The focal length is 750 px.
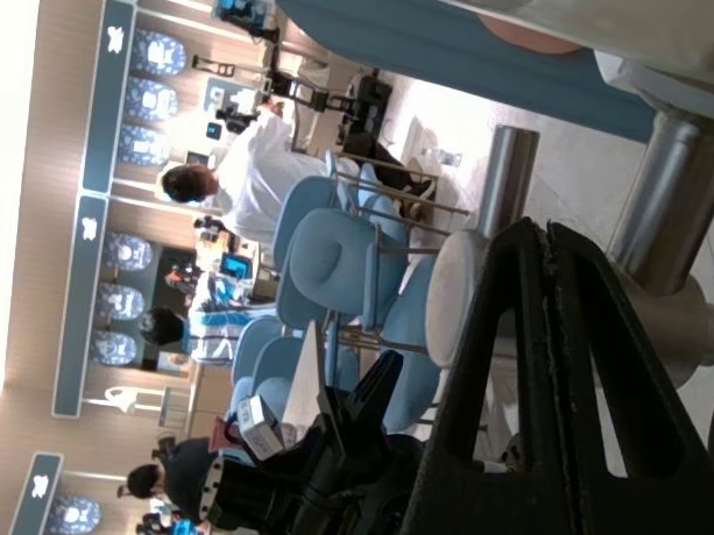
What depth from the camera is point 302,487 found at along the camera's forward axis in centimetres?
73.3

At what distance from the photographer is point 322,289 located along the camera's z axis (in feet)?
9.890

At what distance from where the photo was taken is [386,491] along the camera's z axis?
0.721m

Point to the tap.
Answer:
(673, 206)

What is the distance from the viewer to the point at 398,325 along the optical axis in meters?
2.762
